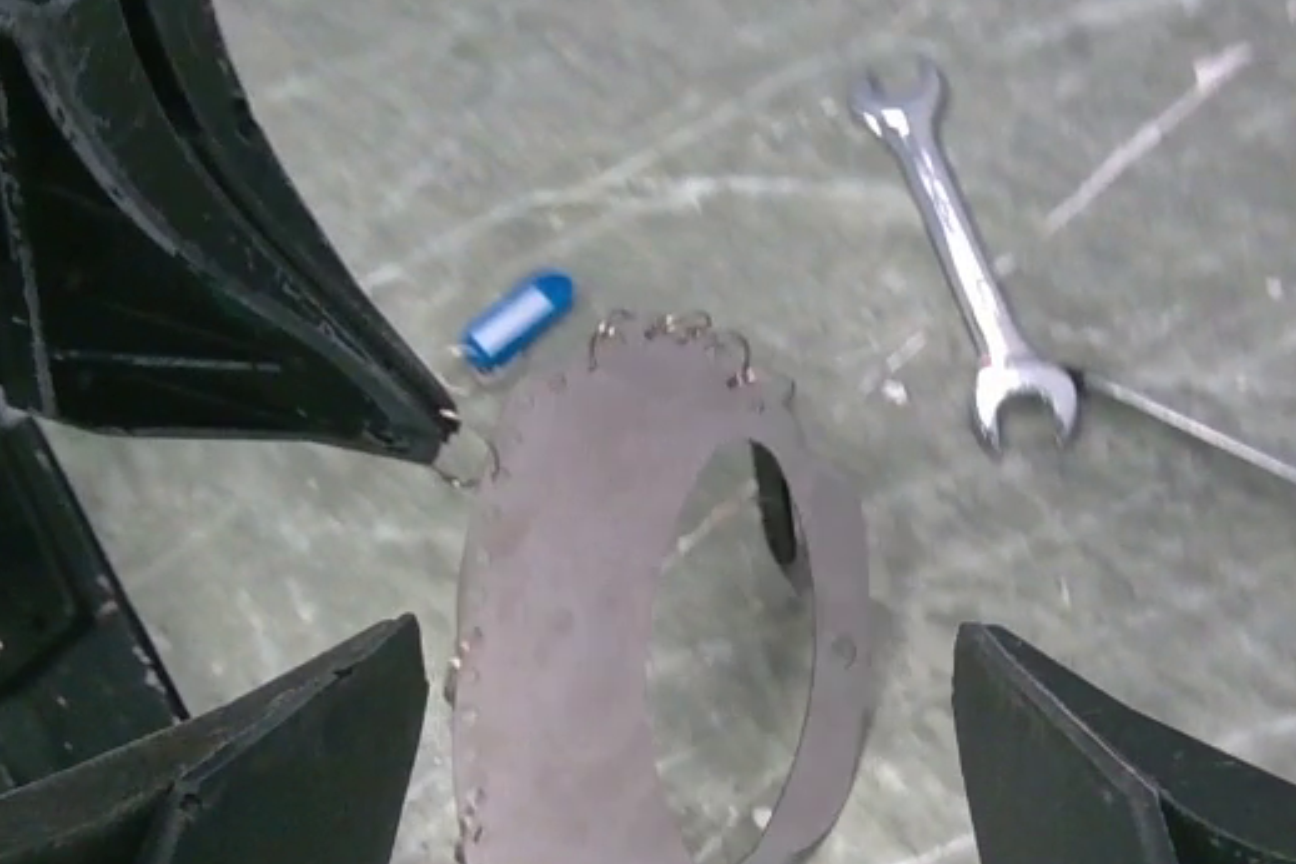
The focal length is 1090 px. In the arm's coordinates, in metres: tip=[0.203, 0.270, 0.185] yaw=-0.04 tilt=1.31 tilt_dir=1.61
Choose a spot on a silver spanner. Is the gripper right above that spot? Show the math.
Silver spanner: at (900, 111)
Where the gripper would land: (882, 834)
Error right in the image ≈ 0.021 m
Error up in the image ≈ 0.256 m
Image right, in the arm's axes = (cos(yaw), sin(yaw)) = (cos(-0.04), sin(-0.04)) = (0.999, -0.040)
Image up, in the arm's axes = (-sin(yaw), cos(yaw)) = (0.040, 0.999)
Move = error right × image right + error up × image up = 0.021 × (0.999, -0.040) + 0.256 × (0.040, 0.999) = (0.031, 0.255) m
New position = tip + move = (0.203, 0.270) + (0.031, 0.255) = (0.234, 0.525) m
Length of the move = √(0.031² + 0.255²) = 0.257 m
Lined up (within 0.02 m)? 0.257 ≥ 0.02, so no
